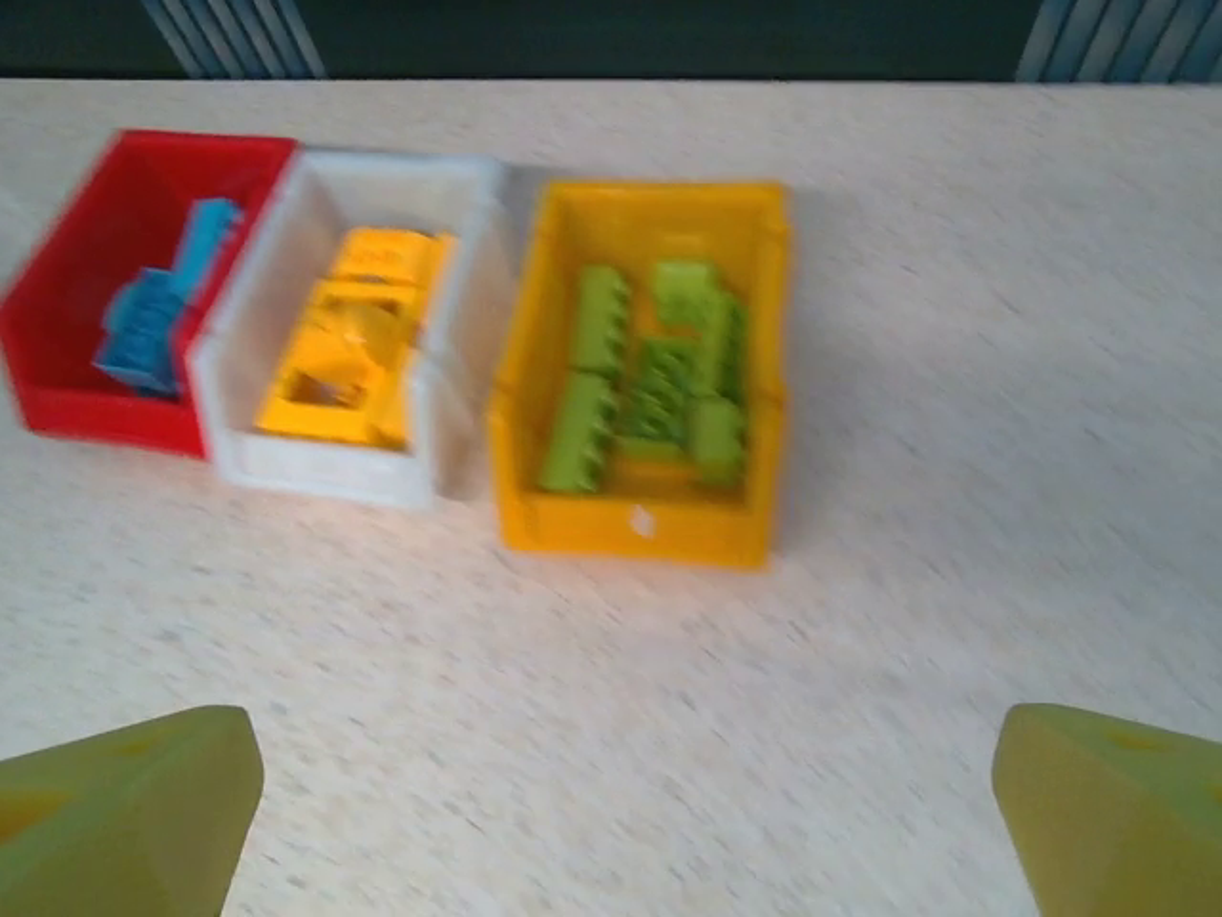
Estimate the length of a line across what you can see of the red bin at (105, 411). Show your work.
Actual size ≈ 18.3 cm
Opposite edges: (83, 437), (177, 132)
Size in the image = √((177 - 83)² + (437 - 132)²) = 319 px
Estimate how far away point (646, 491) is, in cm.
37.0
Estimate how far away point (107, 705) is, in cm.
35.8
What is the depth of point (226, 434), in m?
0.364
